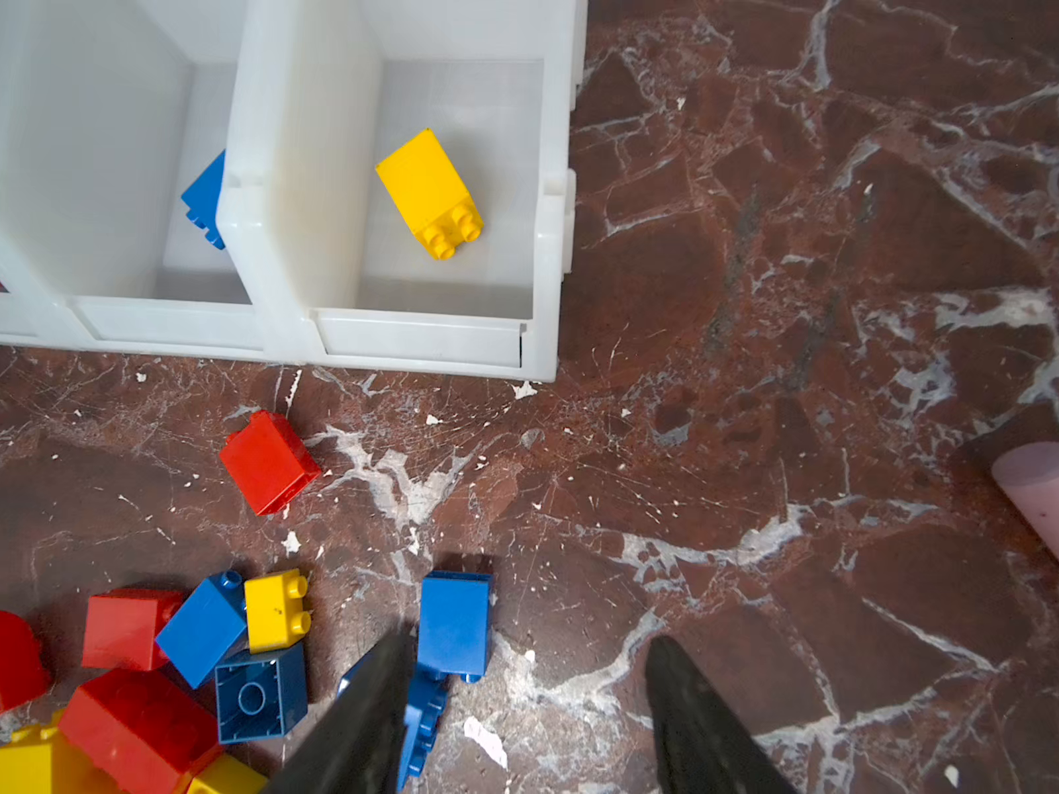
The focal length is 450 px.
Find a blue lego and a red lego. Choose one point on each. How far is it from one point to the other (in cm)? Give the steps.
Blue lego: at (204, 626), depth ≈ 21.9 cm
Red lego: at (267, 458), depth ≈ 22.5 cm
Offset in the image plane ≈ 8.1 cm
Depth offset = 22.5 - 21.9 = 0.6 cm
Total distance = √(offset in the image plane² + depth offset²) = √(8.1² + 0.6²) = 8.1 cm
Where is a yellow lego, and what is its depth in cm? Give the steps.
Pixel: (421, 180)
Edges: (401, 214), (460, 179)
Apparent span = √((460 - 401)² + (214 - 179)²) = 69 px
Real span ≈ 3.2 cm
Depth = focal length × real span / apparent span = 450 × 3.2 / 69 = 20.9 cm
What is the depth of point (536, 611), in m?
0.218
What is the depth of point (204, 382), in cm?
25.0
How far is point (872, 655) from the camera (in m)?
0.200
